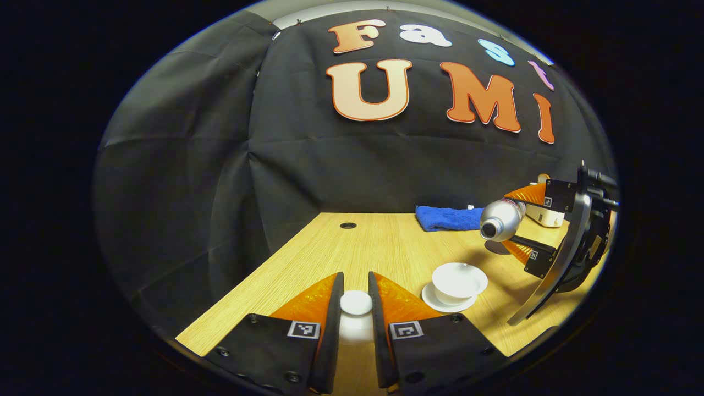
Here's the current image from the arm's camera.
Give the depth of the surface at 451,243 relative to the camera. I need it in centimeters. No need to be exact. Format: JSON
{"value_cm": 40}
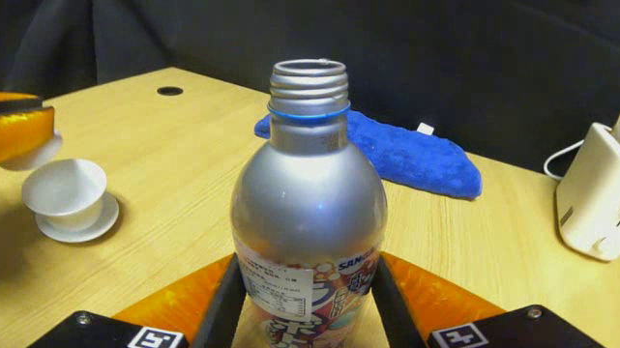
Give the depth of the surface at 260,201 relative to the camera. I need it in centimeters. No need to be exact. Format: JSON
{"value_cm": 9}
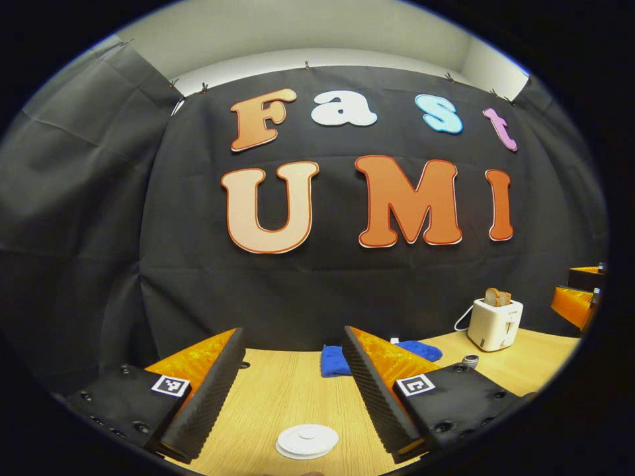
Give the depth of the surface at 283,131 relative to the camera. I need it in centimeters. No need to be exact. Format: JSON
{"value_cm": 66}
